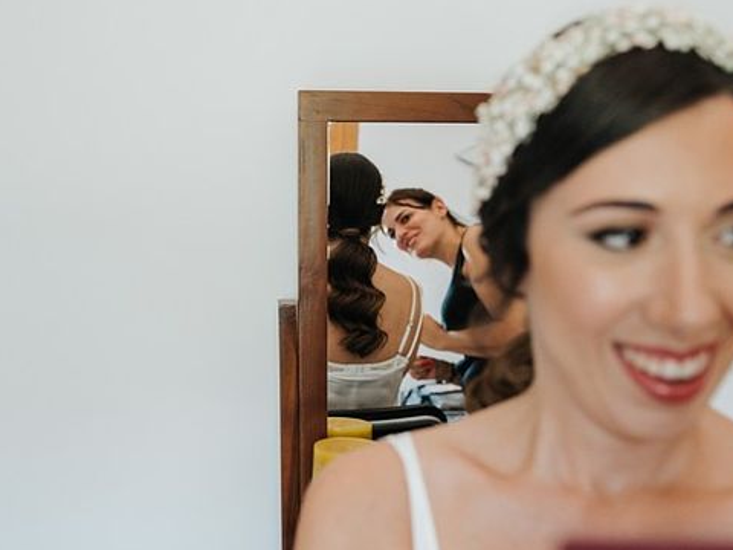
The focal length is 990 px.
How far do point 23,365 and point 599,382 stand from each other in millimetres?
998

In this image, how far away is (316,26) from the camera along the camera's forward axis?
1.37m

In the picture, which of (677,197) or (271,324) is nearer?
(677,197)

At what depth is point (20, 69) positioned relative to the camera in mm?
1344

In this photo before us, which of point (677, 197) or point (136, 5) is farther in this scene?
point (136, 5)

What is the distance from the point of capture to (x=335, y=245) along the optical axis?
1288 mm

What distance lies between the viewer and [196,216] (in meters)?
1.38

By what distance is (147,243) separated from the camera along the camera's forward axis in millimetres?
1380

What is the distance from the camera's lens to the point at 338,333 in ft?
4.25

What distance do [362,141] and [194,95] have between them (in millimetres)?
253

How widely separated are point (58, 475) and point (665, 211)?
3.54ft

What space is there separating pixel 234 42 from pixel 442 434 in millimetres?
816

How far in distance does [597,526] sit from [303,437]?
704 millimetres

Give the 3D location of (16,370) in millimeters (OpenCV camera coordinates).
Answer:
(-493, 134, 1385)

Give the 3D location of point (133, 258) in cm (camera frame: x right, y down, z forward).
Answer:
(-33, -2, 138)

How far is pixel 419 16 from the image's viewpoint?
4.52 ft

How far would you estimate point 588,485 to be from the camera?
0.65 metres

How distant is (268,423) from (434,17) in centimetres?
61

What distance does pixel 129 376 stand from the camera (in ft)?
4.59

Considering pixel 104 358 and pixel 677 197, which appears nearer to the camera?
pixel 677 197

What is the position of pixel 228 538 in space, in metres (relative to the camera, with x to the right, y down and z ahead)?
(-0.20, 0.38, 1.43)
